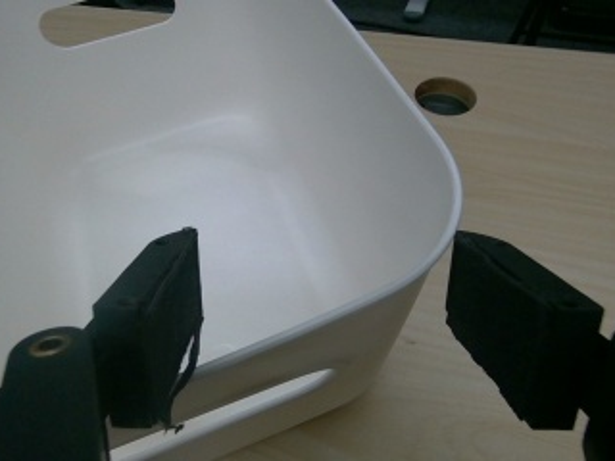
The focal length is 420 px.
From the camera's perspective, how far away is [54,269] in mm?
250

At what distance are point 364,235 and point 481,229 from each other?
0.367ft

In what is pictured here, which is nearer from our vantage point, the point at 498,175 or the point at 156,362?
the point at 156,362

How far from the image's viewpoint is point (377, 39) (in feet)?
1.32

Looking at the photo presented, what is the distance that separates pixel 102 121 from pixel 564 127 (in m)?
0.35

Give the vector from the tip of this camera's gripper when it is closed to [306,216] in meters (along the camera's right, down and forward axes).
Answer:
(-0.005, -0.017, 0.148)

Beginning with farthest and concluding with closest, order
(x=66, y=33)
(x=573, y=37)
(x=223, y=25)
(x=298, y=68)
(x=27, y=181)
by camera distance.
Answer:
(x=573, y=37)
(x=66, y=33)
(x=223, y=25)
(x=27, y=181)
(x=298, y=68)

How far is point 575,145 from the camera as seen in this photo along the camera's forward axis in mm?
318

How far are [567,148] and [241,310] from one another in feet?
0.87

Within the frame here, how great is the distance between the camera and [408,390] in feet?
0.73

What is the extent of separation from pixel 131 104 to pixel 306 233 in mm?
168

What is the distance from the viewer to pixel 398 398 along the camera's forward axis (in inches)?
8.69

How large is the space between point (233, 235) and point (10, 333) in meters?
0.13

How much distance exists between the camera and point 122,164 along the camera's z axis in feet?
0.99

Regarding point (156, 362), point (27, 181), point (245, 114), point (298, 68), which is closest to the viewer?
point (156, 362)

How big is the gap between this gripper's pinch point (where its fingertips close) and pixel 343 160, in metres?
0.11

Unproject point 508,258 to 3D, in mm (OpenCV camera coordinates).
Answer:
(40, 6, 85)

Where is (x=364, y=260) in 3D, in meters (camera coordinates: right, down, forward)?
(0.028, 0.015, 0.212)

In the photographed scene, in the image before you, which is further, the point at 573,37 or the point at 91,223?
the point at 573,37

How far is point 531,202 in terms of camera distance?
0.949 feet

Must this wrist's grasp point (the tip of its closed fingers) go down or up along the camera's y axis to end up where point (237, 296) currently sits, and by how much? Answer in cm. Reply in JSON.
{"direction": "down", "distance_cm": 3.0}

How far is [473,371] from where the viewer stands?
0.23m

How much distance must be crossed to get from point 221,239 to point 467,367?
0.16 metres

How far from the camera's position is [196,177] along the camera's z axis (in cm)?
29.2

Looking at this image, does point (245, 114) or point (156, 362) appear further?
point (245, 114)

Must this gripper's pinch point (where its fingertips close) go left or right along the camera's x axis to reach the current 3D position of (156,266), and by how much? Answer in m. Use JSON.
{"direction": "left", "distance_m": 0.033}

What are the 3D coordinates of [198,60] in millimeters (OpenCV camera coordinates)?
(-79, -124, 300)
